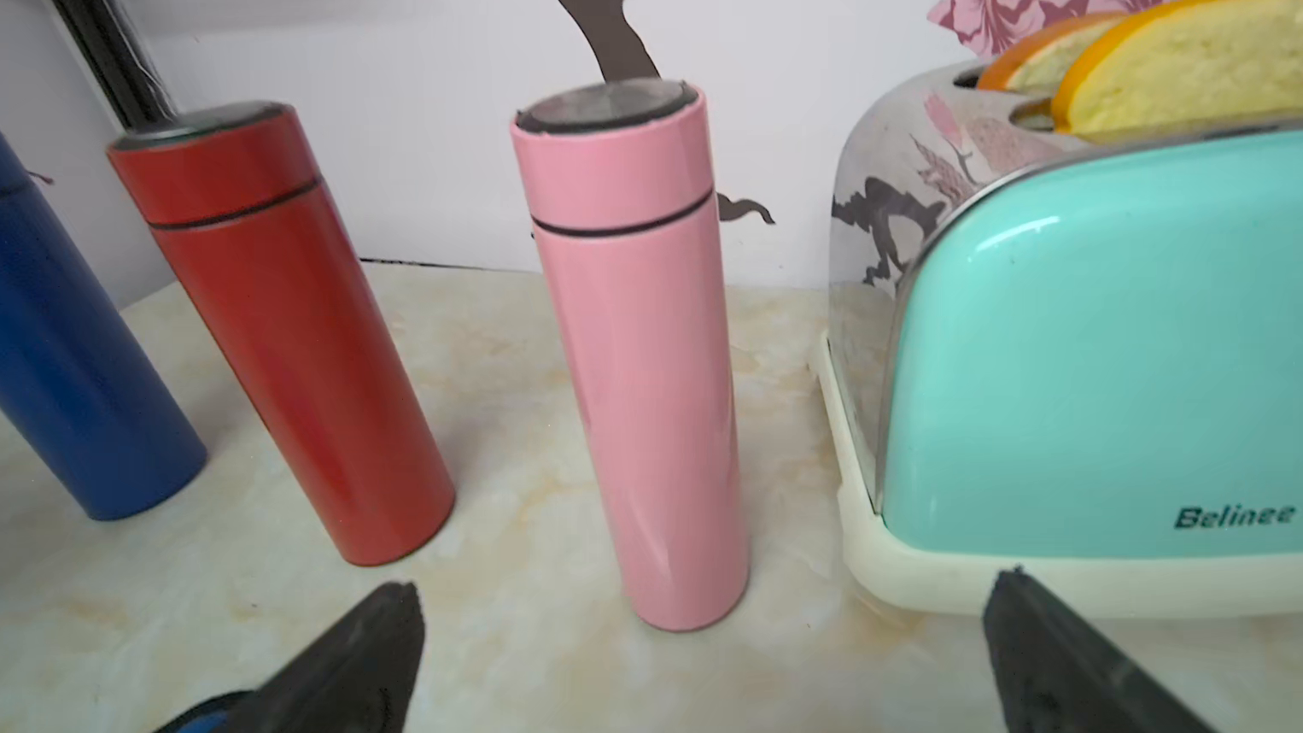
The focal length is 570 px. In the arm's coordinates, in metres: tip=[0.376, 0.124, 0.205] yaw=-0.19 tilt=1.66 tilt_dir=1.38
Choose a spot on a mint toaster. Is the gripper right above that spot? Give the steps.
Mint toaster: pixel (1185, 347)
Spot straight below the gripper: below the image
Offset right in the image ≈ 0.161 m
Offset up in the image ≈ 0.104 m
Image right, in the arm's axes = (cos(yaw), sin(yaw)) = (cos(-0.19), sin(-0.19)) = (0.982, -0.189)
Image up, in the arm's axes = (-sin(yaw), cos(yaw)) = (0.189, 0.982)
Move = offset right * image right + offset up * image up = 0.161 * (0.982, -0.189) + 0.104 * (0.189, 0.982) = (0.178, 0.072) m
Goal = tip + move = (0.376, 0.124) + (0.178, 0.072) = (0.554, 0.196) m
Distance to move = sqrt(0.178^2 + 0.072^2) = 0.192 m
Lined up (within 0.02 m)? 0.192 >= 0.02, so no
